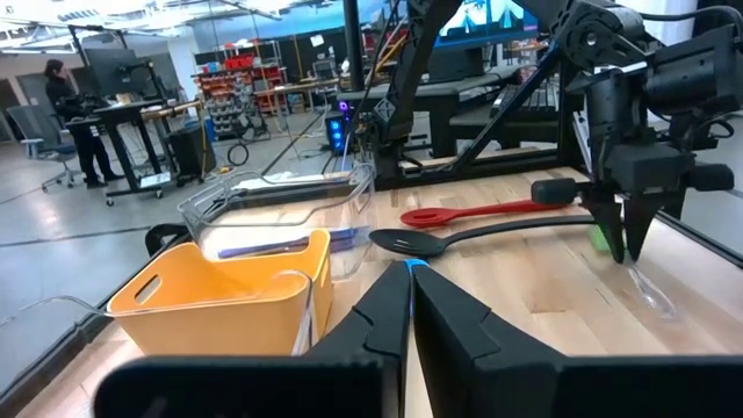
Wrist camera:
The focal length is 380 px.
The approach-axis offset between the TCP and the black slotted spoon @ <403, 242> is 14.5 in.
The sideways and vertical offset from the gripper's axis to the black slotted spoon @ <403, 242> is 1.1 in to the right and 6.2 in down.
